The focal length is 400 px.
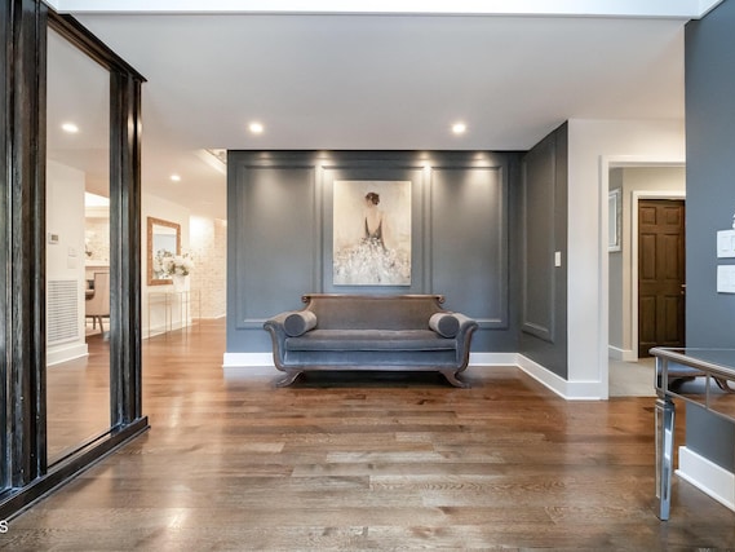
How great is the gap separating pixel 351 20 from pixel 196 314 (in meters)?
8.59

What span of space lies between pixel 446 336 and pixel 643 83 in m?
2.41

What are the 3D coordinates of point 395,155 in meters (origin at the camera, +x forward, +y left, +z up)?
(4.42, -0.32, 1.32)

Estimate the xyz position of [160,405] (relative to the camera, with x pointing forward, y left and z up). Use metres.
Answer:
(3.20, 1.61, -1.01)

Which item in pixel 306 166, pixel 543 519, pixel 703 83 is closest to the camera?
pixel 543 519

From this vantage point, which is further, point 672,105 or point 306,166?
point 306,166

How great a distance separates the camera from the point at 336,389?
360 centimetres

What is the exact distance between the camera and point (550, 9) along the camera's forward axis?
6.58 feet

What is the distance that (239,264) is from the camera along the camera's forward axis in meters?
4.45

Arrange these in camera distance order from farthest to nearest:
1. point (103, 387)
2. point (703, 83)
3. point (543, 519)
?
point (103, 387)
point (703, 83)
point (543, 519)

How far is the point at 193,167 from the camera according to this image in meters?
5.10

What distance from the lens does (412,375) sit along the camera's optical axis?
4.09m

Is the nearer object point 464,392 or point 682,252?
point 464,392

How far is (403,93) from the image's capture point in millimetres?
2881

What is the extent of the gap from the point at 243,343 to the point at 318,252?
1.28m

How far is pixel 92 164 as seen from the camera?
8.41 feet

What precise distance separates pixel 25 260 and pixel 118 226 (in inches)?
29.9

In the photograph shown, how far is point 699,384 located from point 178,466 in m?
2.38

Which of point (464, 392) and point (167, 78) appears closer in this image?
point (167, 78)

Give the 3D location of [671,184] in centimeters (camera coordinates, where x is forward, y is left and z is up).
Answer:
(476, -366, 111)

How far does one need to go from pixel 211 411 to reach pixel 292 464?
1155 mm

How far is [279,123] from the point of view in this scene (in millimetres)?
3542

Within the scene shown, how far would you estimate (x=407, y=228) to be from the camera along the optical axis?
14.6 feet
